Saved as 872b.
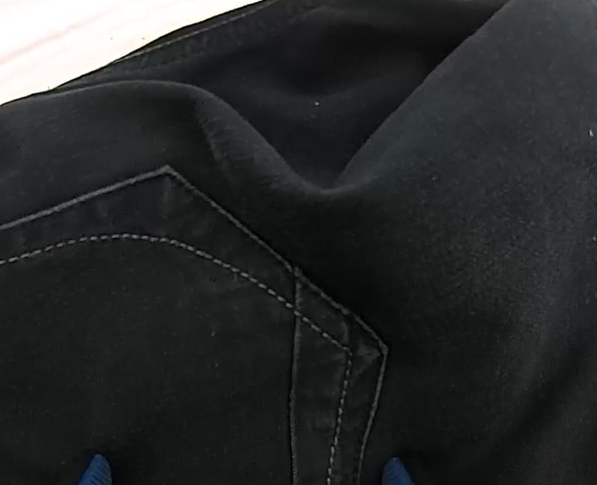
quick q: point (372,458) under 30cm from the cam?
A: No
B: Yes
B
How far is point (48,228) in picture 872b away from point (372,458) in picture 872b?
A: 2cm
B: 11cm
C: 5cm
B
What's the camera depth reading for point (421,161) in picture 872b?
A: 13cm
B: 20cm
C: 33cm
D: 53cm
A
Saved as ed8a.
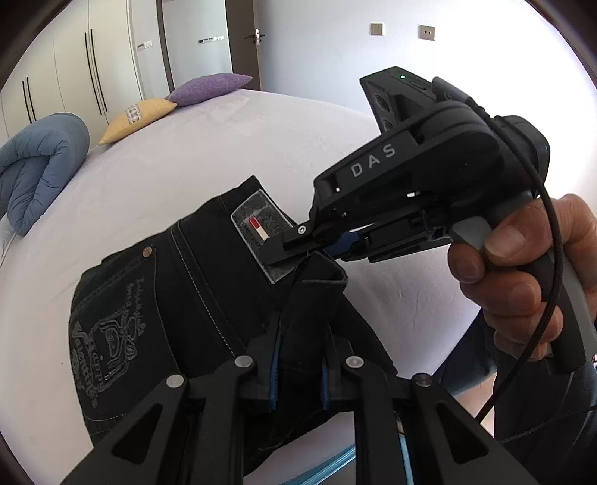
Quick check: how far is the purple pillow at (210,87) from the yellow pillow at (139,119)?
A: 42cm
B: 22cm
A
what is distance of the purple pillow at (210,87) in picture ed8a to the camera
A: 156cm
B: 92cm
B
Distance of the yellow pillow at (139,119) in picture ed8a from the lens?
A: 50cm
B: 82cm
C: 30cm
B
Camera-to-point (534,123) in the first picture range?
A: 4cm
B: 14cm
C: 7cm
B
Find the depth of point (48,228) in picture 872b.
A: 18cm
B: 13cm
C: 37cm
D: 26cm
B
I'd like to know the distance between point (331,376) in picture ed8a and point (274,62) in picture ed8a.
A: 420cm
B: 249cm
B
